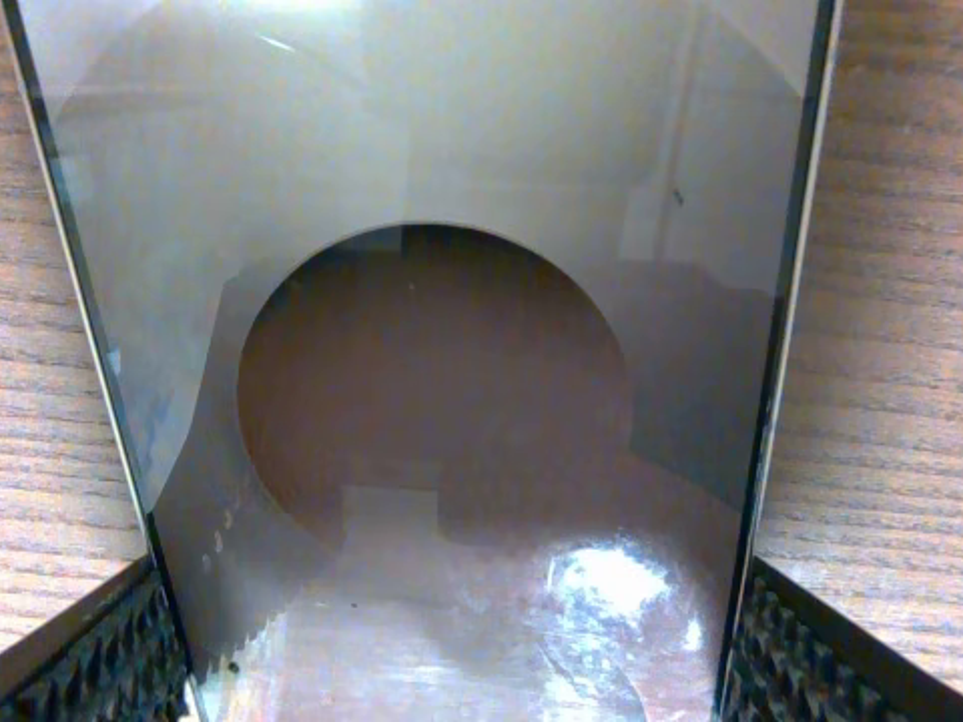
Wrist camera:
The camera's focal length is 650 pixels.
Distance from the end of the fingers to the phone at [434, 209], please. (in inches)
approximately 2.2in
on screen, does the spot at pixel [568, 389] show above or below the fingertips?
above
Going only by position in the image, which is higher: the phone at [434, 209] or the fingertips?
the phone at [434, 209]
